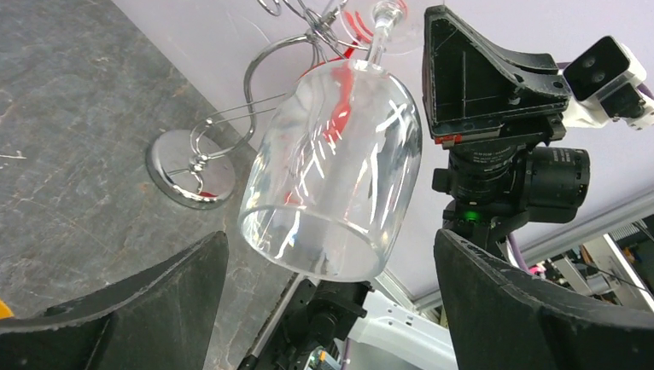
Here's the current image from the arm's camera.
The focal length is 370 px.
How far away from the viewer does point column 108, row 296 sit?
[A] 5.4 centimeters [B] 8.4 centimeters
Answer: [B] 8.4 centimeters
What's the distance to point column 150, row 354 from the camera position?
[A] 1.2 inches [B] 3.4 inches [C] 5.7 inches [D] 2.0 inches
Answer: [B] 3.4 inches
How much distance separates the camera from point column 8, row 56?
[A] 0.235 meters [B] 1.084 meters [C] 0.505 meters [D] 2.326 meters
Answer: [C] 0.505 meters
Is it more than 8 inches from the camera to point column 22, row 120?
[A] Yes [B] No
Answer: [A] Yes
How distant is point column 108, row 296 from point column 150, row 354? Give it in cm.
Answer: 1.7 centimeters
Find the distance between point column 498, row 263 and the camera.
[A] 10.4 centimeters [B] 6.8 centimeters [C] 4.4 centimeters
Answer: [A] 10.4 centimeters
